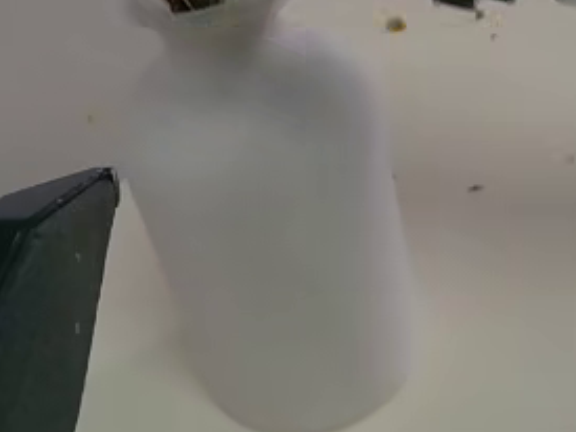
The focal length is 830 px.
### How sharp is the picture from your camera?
The picture is soft and blurry, especially on the large pale object in the middle.

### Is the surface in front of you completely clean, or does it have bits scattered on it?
Scattered with small bits

### What distance separates the narrow-necked bottle vase at (262, 235) from the surface at (279, 321) (centimeters)? Digits only.
3.1

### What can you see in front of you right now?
I can see a large whitish bottle-shaped object, a dark gripper finger at the left, and small dark and brownish bits on a pale surface.

### distance from camera to the narrow-necked bottle vase at (262, 235) (centimeters)? Digits only.
22.8

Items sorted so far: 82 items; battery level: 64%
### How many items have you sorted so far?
I have sorted 82 items so far.

